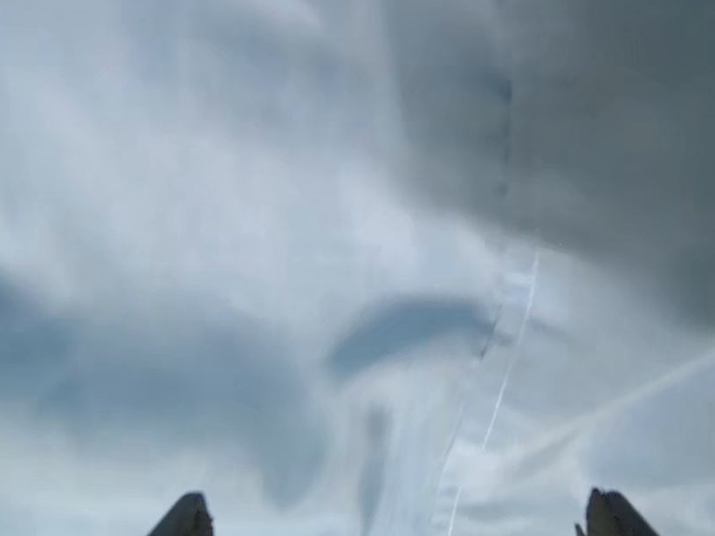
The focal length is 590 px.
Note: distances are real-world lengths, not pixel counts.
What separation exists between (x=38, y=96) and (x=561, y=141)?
0.14m

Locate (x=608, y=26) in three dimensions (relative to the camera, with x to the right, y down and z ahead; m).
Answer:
(0.056, -0.050, 0.123)

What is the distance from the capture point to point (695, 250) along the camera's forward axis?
0.451 feet

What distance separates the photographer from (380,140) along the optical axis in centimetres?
14.4

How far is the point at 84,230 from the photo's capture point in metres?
0.17

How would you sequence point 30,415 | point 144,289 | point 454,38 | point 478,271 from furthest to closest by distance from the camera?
point 30,415
point 144,289
point 478,271
point 454,38

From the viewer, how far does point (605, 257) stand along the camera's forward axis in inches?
5.65

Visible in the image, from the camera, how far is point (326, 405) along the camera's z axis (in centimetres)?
17.8

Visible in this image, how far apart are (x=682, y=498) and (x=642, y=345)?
4.5cm

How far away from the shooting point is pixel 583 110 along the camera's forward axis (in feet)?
0.43

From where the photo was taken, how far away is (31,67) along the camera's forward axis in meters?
0.15

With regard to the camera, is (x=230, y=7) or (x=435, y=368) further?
(x=435, y=368)

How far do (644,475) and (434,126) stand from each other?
0.11 metres

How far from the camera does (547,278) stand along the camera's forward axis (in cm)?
14.9

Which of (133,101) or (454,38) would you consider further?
(133,101)

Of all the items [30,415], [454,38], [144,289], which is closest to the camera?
[454,38]

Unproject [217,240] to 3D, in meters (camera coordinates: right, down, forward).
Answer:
(-0.037, -0.008, 0.164)

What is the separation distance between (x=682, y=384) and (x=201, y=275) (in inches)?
5.15

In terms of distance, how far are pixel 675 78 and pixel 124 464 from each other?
19.5cm

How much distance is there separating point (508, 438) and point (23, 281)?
5.86 inches

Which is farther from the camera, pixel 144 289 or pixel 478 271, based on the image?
pixel 144 289

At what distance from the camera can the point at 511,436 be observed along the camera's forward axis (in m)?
0.17

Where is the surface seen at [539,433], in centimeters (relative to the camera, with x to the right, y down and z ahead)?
(5.1, 4.2, 16.6)
